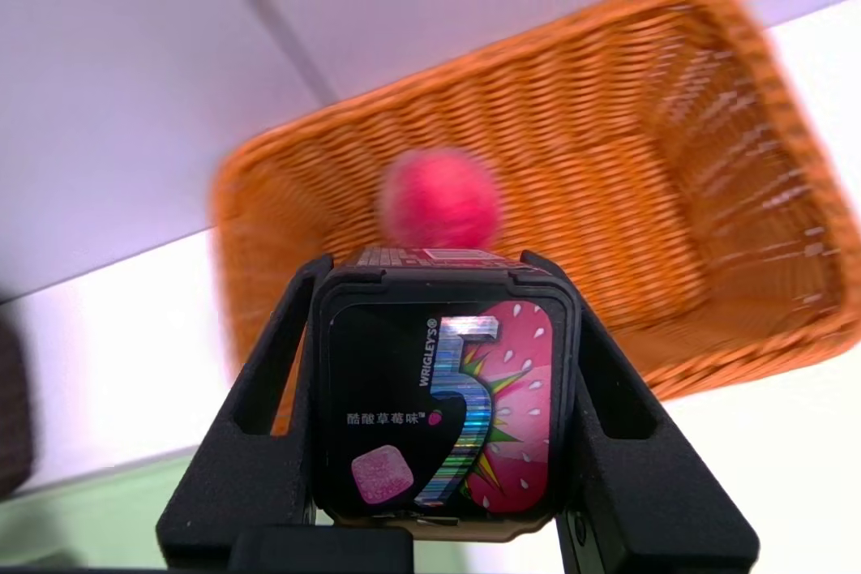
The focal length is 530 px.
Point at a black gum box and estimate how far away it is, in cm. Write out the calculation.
Pixel: (443, 325)
Edges: (315, 388), (573, 399)
Size in pixels = sqrt((573 - 315)**2 + (399 - 388)**2) = 258 px
Physical size ~ 3.8 cm
Depth = focal length * physical size / size in pixels = 530 * 3.8 / 258 = 7.8 cm
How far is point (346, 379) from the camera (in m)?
0.08
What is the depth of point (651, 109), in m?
0.31
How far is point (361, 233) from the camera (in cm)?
37.6
